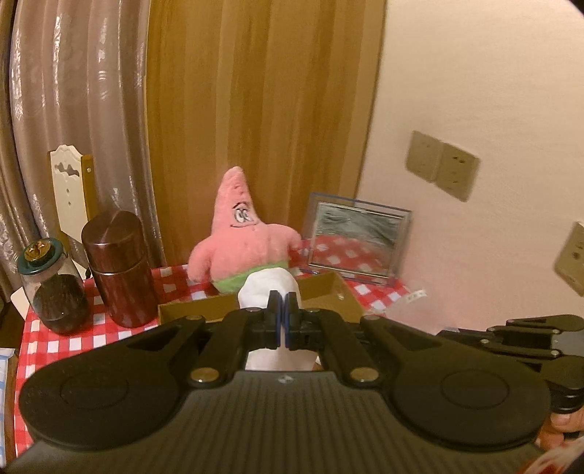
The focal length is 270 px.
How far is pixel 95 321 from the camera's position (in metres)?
0.417

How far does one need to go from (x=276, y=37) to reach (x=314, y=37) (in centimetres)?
8.4

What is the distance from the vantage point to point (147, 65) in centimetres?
35.7

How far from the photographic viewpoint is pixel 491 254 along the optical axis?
0.384 m

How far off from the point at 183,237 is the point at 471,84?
65.7 centimetres

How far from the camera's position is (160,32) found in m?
0.332

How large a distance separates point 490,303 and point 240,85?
0.620m

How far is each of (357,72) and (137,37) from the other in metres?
1.061

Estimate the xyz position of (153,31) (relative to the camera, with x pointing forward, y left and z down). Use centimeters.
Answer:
(32.7, 22.0, -33.6)

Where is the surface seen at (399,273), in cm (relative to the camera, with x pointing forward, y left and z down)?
(61.8, -28.0, 10.4)

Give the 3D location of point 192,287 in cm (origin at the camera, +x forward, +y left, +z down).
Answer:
(53.7, 19.2, 11.8)

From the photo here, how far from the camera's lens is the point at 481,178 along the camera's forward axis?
0.384 m

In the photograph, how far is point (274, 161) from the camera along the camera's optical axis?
0.569 meters

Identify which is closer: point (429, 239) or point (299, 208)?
point (429, 239)

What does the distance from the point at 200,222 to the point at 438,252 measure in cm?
51.0

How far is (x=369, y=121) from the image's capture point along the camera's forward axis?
616 mm

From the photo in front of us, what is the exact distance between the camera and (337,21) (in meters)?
0.440

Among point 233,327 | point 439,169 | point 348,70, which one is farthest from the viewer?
point 348,70

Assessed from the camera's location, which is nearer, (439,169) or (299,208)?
(439,169)

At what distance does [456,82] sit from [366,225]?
0.354 metres

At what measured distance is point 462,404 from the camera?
4.1 centimetres

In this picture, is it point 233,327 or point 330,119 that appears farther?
point 330,119

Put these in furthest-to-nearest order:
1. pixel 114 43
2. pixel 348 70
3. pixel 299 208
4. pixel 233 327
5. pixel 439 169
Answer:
pixel 114 43
pixel 299 208
pixel 348 70
pixel 439 169
pixel 233 327
